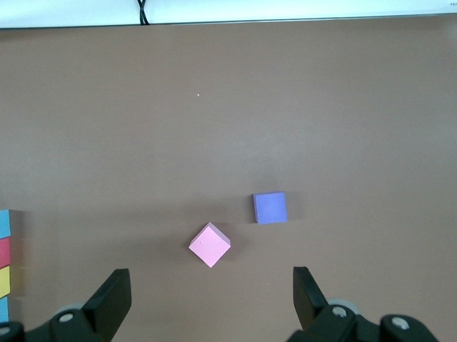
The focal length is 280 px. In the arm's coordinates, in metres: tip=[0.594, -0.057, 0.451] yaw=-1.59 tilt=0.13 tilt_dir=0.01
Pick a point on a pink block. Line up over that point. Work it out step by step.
Pink block: at (210, 245)
Going straight down, the gripper lands at: (224, 202)
Gap right in the image ≈ -0.029 m
Gap up in the image ≈ -0.082 m
Image right, in the arm's axes = (cos(yaw), sin(yaw)) = (cos(-1.59), sin(-1.59)) = (-0.019, -1.000)
Image up, in the arm's axes = (-sin(yaw), cos(yaw)) = (1.000, -0.019)
Move = gap right × image right + gap up × image up = -0.029 × (-0.019, -1.000) + (-0.082) × (1.000, -0.019) = (-0.081, 0.031) m
Target = tip + move = (0.594, -0.057) + (-0.081, 0.031) = (0.513, -0.026) m
Length of the move = √((-0.081)² + 0.031²) = 0.087 m
Already lined up (within 0.02 m)? 0.087 ≥ 0.02, so no
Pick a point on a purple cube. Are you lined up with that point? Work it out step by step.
Purple cube: at (270, 208)
Going straight down, the gripper lands at: (224, 202)
Gap right in the image ≈ 0.092 m
Gap up in the image ≈ -0.007 m
Image right, in the arm's axes = (cos(yaw), sin(yaw)) = (cos(-1.59), sin(-1.59)) = (-0.019, -1.000)
Image up, in the arm's axes = (-sin(yaw), cos(yaw)) = (1.000, -0.019)
Move = gap right × image right + gap up × image up = 0.092 × (-0.019, -1.000) + (-0.007) × (1.000, -0.019) = (-0.009, -0.092) m
Target = tip + move = (0.594, -0.057) + (-0.009, -0.092) = (0.585, -0.149) m
Length of the move = √((-0.009)² + (-0.092)²) = 0.092 m
Lined up (within 0.02 m)? 0.092 ≥ 0.02, so no
